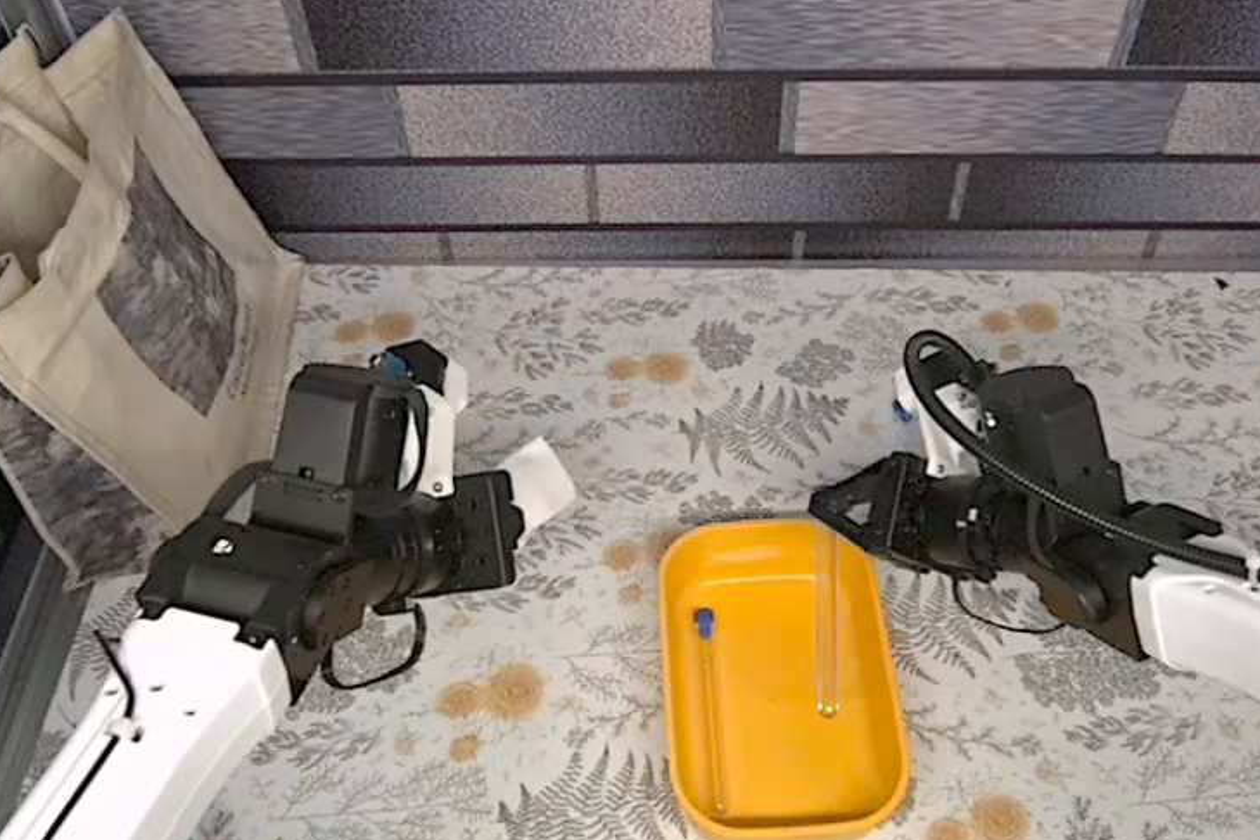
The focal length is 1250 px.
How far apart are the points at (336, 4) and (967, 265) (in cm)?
64.0
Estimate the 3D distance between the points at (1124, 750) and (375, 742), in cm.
55.5
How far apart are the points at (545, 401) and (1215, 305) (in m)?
0.652
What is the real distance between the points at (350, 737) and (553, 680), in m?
0.156
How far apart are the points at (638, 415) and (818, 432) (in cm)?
16.1
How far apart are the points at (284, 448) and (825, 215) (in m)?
0.739
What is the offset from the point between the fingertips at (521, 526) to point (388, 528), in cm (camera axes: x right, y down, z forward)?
-4.9, -1.7, -15.4
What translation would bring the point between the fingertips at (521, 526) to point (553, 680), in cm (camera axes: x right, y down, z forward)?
0.5, 13.5, 15.0
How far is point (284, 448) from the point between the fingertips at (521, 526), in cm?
23.2
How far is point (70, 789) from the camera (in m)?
0.469
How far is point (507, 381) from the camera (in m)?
1.148
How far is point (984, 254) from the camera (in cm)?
127.3
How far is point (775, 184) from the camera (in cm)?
121.1
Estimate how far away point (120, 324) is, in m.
0.931
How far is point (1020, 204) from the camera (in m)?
1.227
